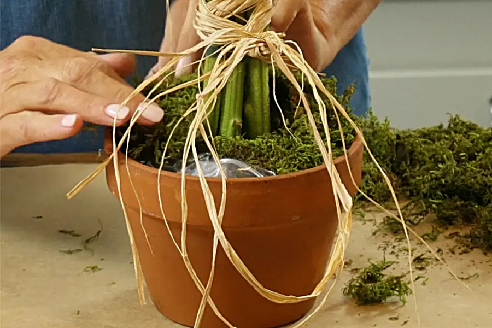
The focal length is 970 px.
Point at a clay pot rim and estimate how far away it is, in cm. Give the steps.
Pixel: (196, 179)
Edges: (104, 148), (349, 157)
Size in the image = sqrt((349 - 104)**2 + (157 - 148)**2) = 245 px
True size ~ 14.7 cm
Depth = focal length * true size / size in the image = 970 * 14.7 / 245 = 58.2 cm
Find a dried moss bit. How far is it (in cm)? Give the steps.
Pixel: (376, 285)
Edges: (343, 288), (407, 282)
Size in the image = sqrt((407 - 343)**2 + (288 - 282)**2) = 64 px
True size ~ 4.2 cm
Depth = focal length * true size / size in the image = 970 * 4.2 / 64 = 63.7 cm
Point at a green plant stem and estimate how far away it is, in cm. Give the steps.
Pixel: (257, 99)
Edges: (255, 138), (258, 59)
Size in the image = sqrt((258 - 255)**2 + (138 - 59)**2) = 79 px
True size ~ 5.0 cm
Depth = focal length * true size / size in the image = 970 * 5.0 / 79 = 61.4 cm
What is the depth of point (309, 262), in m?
0.600
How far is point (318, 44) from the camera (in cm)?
75.3
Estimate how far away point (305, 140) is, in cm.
60.3
